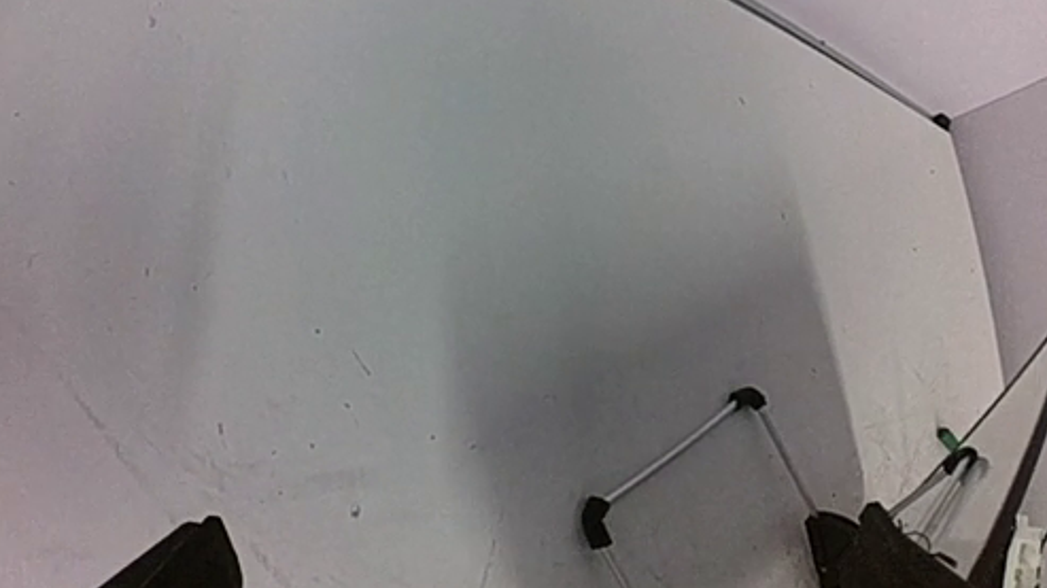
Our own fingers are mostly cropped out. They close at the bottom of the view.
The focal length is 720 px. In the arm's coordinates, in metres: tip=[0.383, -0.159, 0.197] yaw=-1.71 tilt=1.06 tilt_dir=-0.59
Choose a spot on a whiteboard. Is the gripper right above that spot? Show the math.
Whiteboard: at (340, 209)
Going straight down, the gripper lands at: (220, 524)
Gap right in the image ≈ 0.034 m
Gap up in the image ≈ 0.137 m
Image right, in the arm's axes = (cos(yaw), sin(yaw)) = (cos(-1.71), sin(-1.71)) = (-0.139, -0.990)
Image up, in the arm's axes = (-sin(yaw), cos(yaw)) = (0.990, -0.139)
Move = gap right × image right + gap up × image up = 0.034 × (-0.139, -0.990) + 0.137 × (0.990, -0.139) = (0.131, -0.053) m
Goal = tip + move = (0.383, -0.159) + (0.131, -0.053) = (0.514, -0.212) m
Distance to move = √(0.131² + (-0.053)²) = 0.141 m
Lined up (within 0.02 m)? 0.141 ≥ 0.02, so no
